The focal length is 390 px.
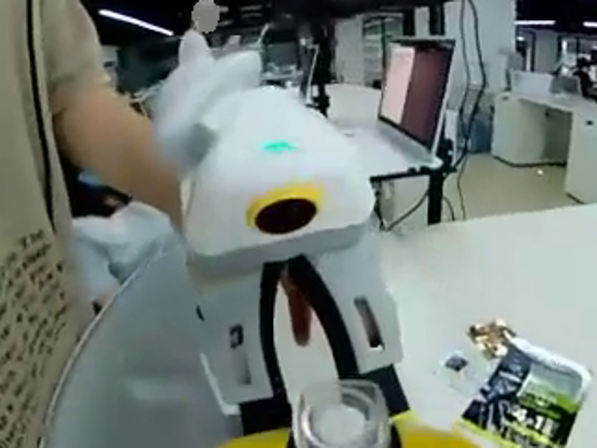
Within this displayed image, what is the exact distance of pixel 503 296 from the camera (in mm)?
513

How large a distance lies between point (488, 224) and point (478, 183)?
263.2cm

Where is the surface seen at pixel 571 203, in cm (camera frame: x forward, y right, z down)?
(254.5, 214.2, -20.6)

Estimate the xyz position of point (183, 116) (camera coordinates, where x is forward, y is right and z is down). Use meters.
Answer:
(0.131, -0.041, -0.038)

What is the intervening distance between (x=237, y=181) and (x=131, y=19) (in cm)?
612.9

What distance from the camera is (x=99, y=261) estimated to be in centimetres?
76.5

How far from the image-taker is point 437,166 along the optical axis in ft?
2.288

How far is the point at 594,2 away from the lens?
372.8 centimetres

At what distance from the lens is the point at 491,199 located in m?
2.717

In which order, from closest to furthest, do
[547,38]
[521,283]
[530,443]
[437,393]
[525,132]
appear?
[530,443], [437,393], [521,283], [525,132], [547,38]

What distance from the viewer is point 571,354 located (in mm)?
381

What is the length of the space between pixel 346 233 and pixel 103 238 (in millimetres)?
732

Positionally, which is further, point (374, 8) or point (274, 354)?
point (374, 8)

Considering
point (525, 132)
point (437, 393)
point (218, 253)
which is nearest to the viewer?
point (218, 253)

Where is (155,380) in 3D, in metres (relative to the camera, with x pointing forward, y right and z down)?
(0.328, -0.138, 0.142)

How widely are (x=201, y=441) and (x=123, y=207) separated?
64.1 cm

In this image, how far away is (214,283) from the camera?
0.170 metres

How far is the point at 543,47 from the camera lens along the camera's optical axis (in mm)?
4435

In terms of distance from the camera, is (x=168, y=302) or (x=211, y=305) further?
(x=168, y=302)

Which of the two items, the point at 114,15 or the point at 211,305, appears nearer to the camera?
the point at 211,305

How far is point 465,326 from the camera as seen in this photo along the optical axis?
1.536ft

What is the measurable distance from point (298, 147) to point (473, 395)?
36.6 cm

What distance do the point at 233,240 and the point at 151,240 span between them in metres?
0.734
